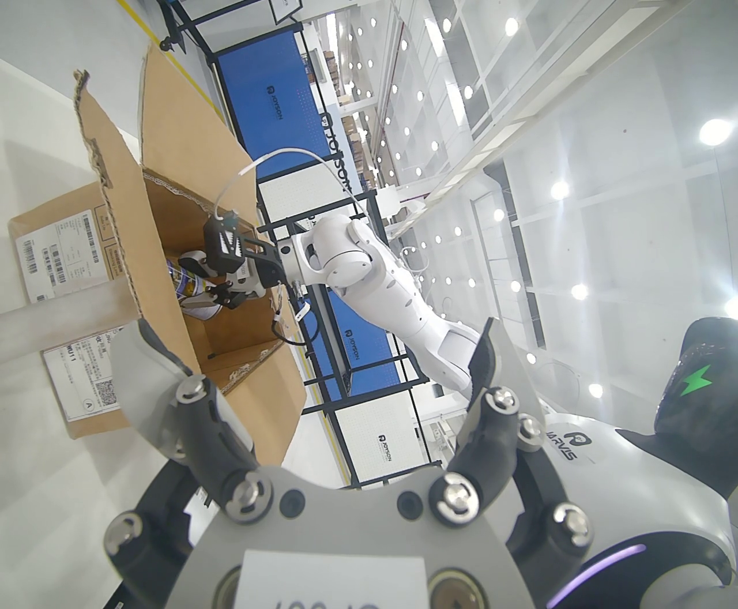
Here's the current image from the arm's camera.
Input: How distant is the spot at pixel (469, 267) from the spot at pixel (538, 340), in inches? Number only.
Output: 76.5
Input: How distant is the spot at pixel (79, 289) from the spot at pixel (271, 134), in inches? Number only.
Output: 139.0
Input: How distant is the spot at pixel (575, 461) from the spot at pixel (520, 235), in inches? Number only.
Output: 177.6
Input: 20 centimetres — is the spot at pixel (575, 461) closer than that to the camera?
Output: no
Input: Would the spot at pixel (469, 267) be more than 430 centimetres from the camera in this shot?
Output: yes
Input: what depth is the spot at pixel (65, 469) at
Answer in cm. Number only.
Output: 24.6
